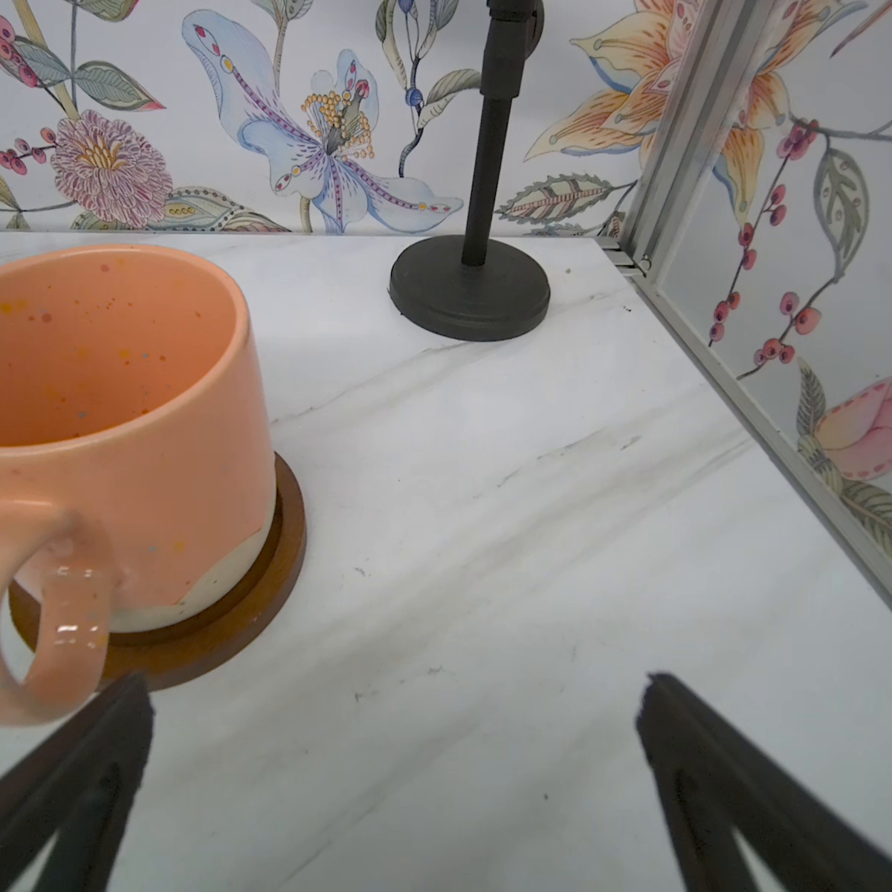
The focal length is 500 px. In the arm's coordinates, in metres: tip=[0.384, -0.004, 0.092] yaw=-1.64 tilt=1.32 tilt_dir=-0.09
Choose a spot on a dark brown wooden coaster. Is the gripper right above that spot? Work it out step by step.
Dark brown wooden coaster: at (175, 652)
Spot straight below the gripper: (382, 828)
Offset right in the image ≈ -0.072 m
Offset up in the image ≈ 0.042 m
Image right, in the arm's axes = (cos(yaw), sin(yaw)) = (cos(-1.64), sin(-1.64)) = (-0.069, -0.998)
Image up, in the arm's axes = (-sin(yaw), cos(yaw)) = (0.998, -0.069)
Move = offset right × image right + offset up × image up = -0.072 × (-0.069, -0.998) + 0.042 × (0.998, -0.069) = (0.047, 0.069) m
New position = tip + move = (0.384, -0.004) + (0.047, 0.069) = (0.431, 0.065) m
Length of the move = √(0.047² + 0.069²) = 0.083 m
Lined up (within 0.02 m)? 0.083 ≥ 0.02, so no
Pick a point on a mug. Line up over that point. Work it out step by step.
Mug: at (71, 404)
Spot straight below the gripper: (382, 828)
Offset right in the image ≈ -0.118 m
Offset up in the image ≈ 0.104 m
Image right, in the arm's axes = (cos(yaw), sin(yaw)) = (cos(-1.64), sin(-1.64)) = (-0.069, -0.998)
Image up, in the arm's axes = (-sin(yaw), cos(yaw)) = (0.998, -0.069)
Move = offset right × image right + offset up × image up = -0.118 × (-0.069, -0.998) + 0.104 × (0.998, -0.069) = (0.112, 0.111) m
New position = tip + move = (0.384, -0.004) + (0.112, 0.111) = (0.496, 0.107) m
Length of the move = √(0.112² + 0.111²) = 0.158 m
Already lined up (within 0.02 m)? 0.158 ≥ 0.02, so no
